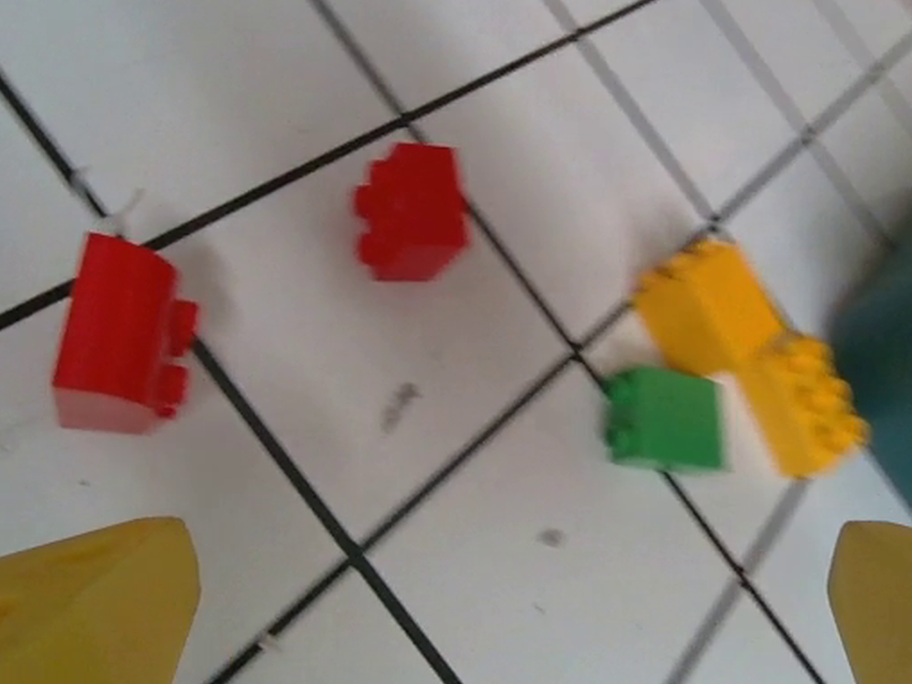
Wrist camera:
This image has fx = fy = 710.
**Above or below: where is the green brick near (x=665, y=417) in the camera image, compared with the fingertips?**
above

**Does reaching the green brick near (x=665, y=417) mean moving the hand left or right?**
right

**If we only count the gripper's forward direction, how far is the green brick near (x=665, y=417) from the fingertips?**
126 millimetres

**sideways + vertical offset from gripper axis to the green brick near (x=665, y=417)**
right: 52 millimetres, then down: 69 millimetres

